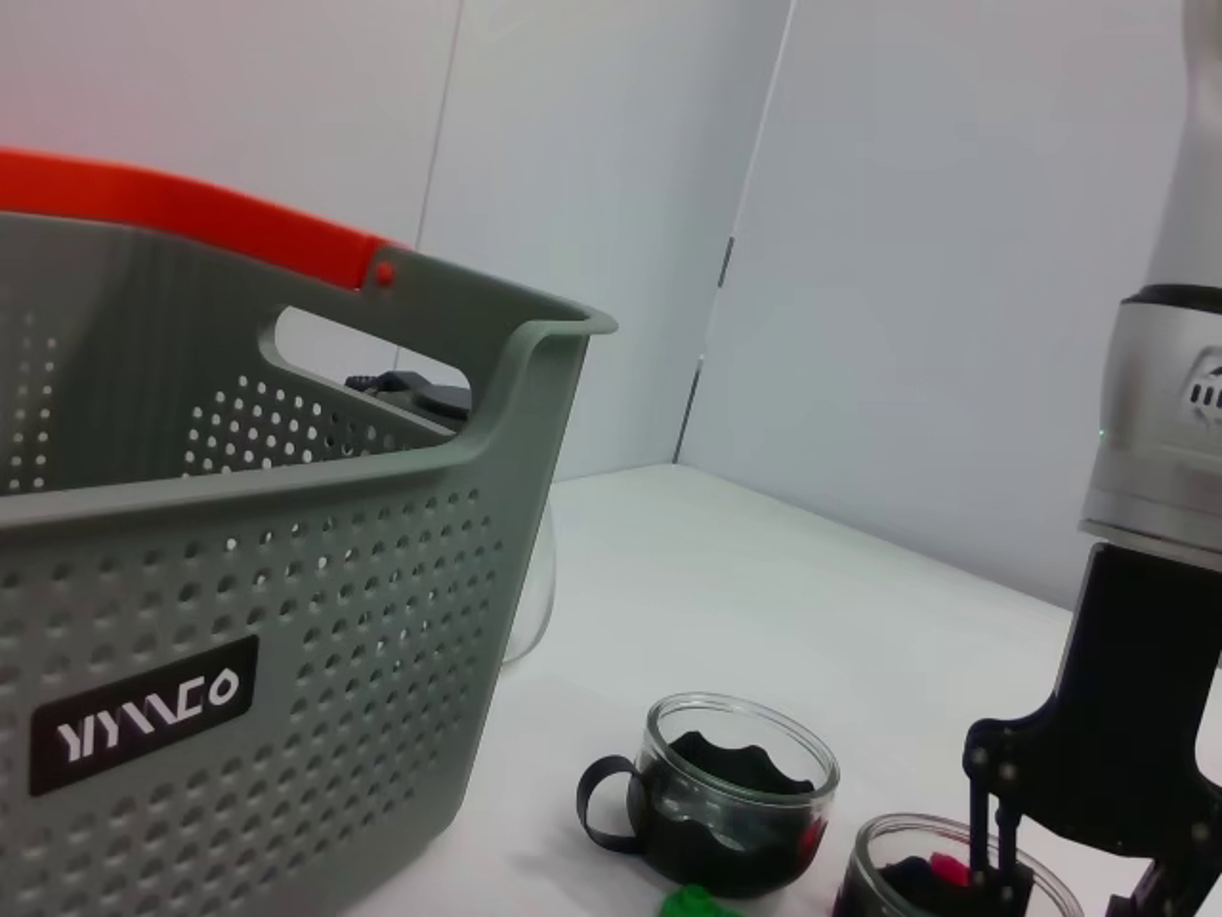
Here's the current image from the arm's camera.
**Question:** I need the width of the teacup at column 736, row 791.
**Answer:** approximately 2.8 in

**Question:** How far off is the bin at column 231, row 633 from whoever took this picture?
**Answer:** approximately 10.8 in

